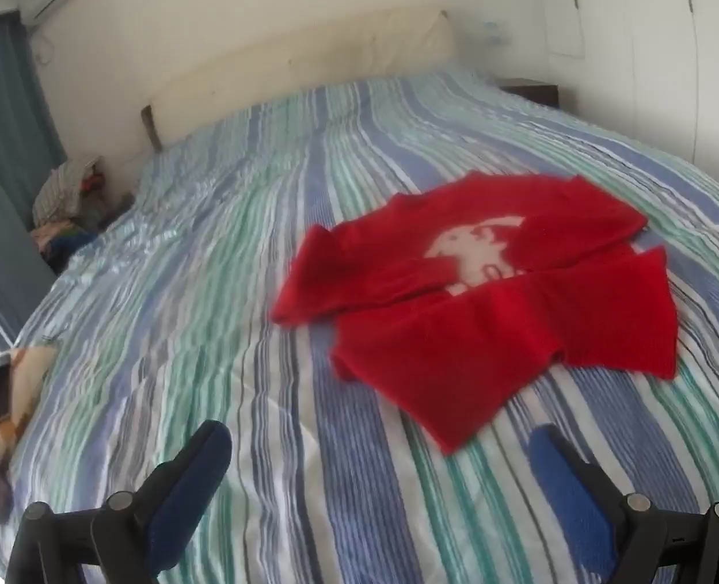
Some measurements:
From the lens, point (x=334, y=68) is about 1260 mm away.
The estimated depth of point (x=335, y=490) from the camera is 154 mm.
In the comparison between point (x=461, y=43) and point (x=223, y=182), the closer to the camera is point (x=223, y=182).
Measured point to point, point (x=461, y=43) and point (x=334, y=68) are 624 mm apart.
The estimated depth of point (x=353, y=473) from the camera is 160 mm.
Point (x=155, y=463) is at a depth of 175 mm.
